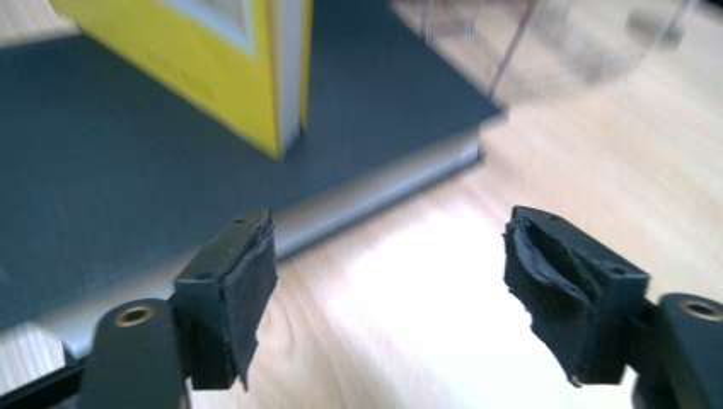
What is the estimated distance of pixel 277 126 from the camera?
13.9cm

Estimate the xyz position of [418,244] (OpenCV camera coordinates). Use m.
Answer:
(0.028, 0.019, 0.177)

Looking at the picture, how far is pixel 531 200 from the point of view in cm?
20.0

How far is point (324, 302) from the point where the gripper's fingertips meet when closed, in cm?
6.1

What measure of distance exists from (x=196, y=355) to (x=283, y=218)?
8.7 cm

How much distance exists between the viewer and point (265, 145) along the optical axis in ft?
0.490

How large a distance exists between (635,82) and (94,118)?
1.110 feet

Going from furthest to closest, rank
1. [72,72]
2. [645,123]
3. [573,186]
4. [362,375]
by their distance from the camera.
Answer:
[645,123] > [573,186] > [72,72] > [362,375]

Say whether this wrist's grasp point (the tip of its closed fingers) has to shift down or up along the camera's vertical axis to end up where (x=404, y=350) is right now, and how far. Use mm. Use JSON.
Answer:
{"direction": "down", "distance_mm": 52}

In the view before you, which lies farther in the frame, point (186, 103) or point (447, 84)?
point (447, 84)

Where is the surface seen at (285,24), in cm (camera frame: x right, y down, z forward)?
(-2.3, -5.6, 11.4)

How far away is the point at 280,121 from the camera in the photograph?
13.8 cm

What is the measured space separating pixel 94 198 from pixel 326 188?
8.2 cm

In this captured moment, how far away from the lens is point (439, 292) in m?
0.165

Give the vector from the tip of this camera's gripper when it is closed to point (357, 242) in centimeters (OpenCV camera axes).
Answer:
(-1.0, 1.1, 6.2)

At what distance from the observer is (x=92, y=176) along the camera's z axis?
135 millimetres

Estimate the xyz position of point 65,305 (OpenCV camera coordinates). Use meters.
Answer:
(-0.088, 0.030, 0.110)

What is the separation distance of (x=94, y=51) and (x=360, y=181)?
14.3 centimetres

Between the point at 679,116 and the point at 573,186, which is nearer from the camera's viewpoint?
the point at 573,186

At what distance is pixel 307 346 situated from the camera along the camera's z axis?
146 mm

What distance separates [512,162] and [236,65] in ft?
0.517

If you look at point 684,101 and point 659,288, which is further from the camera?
point 684,101

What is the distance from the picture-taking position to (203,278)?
0.065m

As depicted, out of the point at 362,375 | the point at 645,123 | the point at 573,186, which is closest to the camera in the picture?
the point at 362,375

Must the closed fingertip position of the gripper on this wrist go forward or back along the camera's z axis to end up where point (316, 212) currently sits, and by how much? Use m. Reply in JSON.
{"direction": "forward", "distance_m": 0.046}

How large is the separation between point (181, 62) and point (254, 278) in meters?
0.111

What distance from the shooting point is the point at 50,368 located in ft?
0.433
